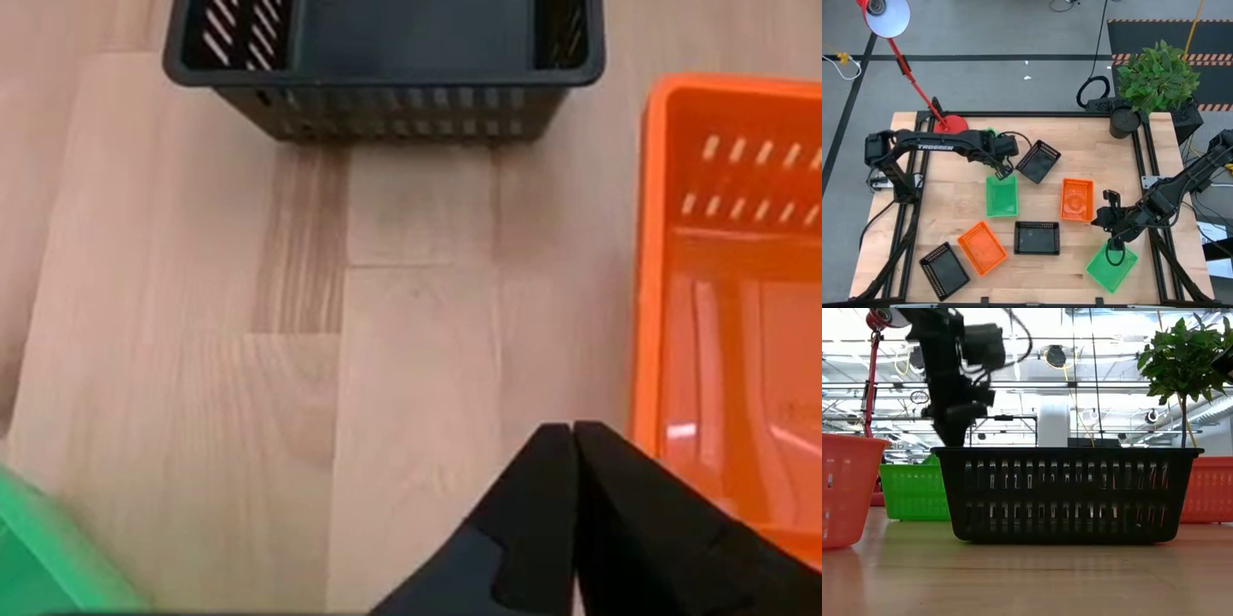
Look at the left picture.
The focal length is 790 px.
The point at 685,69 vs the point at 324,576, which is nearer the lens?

The point at 324,576

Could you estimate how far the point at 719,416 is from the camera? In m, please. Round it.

0.21 meters

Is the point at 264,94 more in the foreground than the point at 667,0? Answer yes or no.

Yes

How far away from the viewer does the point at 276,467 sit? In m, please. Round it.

0.22 meters

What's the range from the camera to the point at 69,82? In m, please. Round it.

0.27 meters

